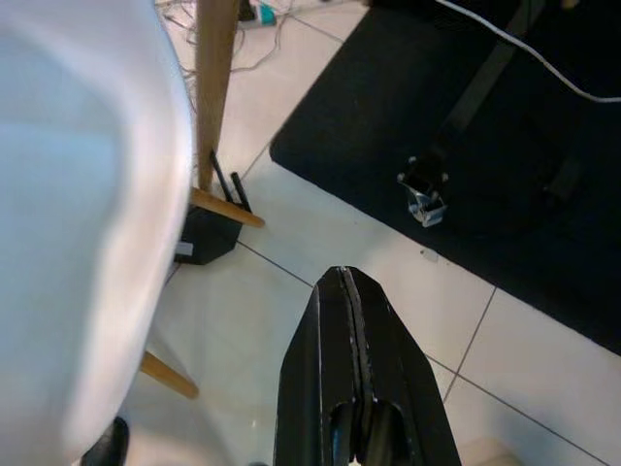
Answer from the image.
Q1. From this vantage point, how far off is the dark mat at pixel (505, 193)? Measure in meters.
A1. About 0.887 meters

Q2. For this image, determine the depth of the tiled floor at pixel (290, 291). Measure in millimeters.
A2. About 850 millimeters

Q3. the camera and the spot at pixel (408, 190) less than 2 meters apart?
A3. Yes

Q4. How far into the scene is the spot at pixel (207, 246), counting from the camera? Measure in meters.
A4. About 0.862 meters

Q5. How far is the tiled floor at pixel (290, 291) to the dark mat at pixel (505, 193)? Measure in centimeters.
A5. About 52.9 centimeters

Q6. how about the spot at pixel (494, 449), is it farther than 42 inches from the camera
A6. No

